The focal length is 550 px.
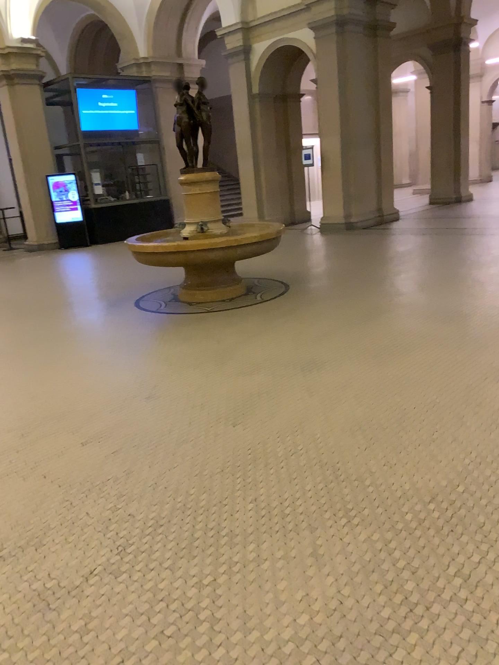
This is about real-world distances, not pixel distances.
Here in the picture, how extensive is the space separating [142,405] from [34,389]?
106 cm

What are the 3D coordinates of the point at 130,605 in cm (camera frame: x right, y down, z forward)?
(-42, 100, 197)

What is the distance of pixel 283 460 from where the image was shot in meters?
2.86

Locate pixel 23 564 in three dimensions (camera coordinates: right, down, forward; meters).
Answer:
(-0.92, 0.98, 2.26)

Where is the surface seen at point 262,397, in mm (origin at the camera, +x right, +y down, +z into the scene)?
(95, 482, 3682)

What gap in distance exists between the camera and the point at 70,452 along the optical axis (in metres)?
3.17

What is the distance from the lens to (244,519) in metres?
2.39

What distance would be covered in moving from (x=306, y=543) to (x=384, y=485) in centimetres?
53

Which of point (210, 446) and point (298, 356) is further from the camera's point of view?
point (298, 356)

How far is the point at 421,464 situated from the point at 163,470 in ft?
4.24

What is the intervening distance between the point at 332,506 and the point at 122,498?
3.28 feet

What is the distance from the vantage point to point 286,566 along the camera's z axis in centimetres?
208

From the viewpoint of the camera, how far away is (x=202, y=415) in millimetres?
3486

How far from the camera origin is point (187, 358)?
15.0 ft

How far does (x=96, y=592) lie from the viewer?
2053mm

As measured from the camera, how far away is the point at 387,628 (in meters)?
1.77

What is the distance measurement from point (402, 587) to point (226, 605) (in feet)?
2.04

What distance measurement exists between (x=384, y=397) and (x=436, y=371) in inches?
22.3

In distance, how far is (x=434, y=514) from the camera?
2.30 meters
